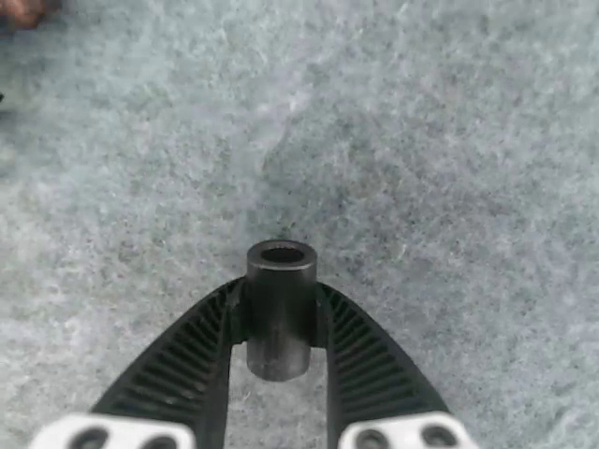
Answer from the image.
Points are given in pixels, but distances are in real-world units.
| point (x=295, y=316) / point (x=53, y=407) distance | 4 inches. |
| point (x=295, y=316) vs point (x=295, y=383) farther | Point (x=295, y=383). |
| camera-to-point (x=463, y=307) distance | 6 inches. |
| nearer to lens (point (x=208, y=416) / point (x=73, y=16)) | Point (x=208, y=416). |
